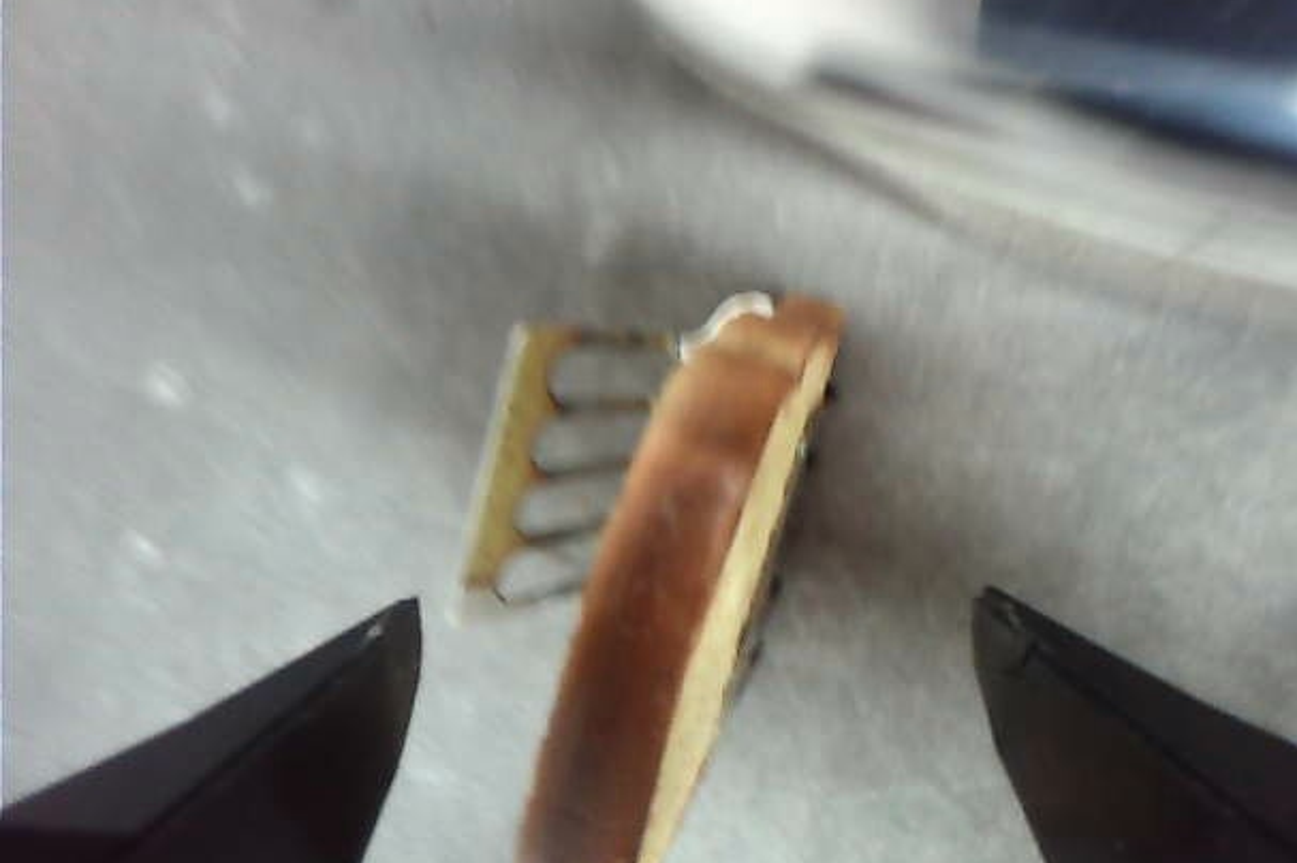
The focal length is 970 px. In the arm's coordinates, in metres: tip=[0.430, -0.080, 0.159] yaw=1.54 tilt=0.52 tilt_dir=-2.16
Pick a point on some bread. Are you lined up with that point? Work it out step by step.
Bread: pixel (674, 620)
Where the gripper would land: (710, 617)
Gap right in the image: about -0.005 m
Gap up in the image: about 0.000 m
Image right, in the arm's axes = (cos(yaw), sin(yaw)) = (cos(1.54), sin(1.54)) = (0.031, 1.000)
Image up, in the arm's axes = (-sin(yaw), cos(yaw)) = (-1.000, 0.031)
Move = gap right * image right + gap up * image up = -0.005 * (0.031, 1.000) + 0.000 * (-1.000, 0.031) = (0.000, -0.005) m
New position = tip + move = (0.430, -0.080) + (0.000, -0.005) = (0.430, -0.085) m
Length of the move = sqrt(0.000^2 + (-0.005)^2) = 0.005 m
Lined up (within 0.02 m)? 0.005 < 0.02, so yes
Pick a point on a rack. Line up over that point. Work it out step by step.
Rack: pixel (560, 475)
Where the gripper would land: (710, 617)
Gap right in the image: about -0.108 m
Gap up in the image: about 0.000 m
Image right, in the arm's axes = (cos(yaw), sin(yaw)) = (cos(1.54), sin(1.54)) = (0.031, 1.000)
Image up, in the arm's axes = (-sin(yaw), cos(yaw)) = (-1.000, 0.031)
Move = gap right * image right + gap up * image up = -0.108 * (0.031, 1.000) + 0.000 * (-1.000, 0.031) = (-0.003, -0.108) m
New position = tip + move = (0.430, -0.080) + (-0.003, -0.108) = (0.427, -0.188) m
Length of the move = sqrt((-0.003)^2 + (-0.108)^2) = 0.108 m
Lined up before moving (within 0.02 m)? 0.108 >= 0.02, so no
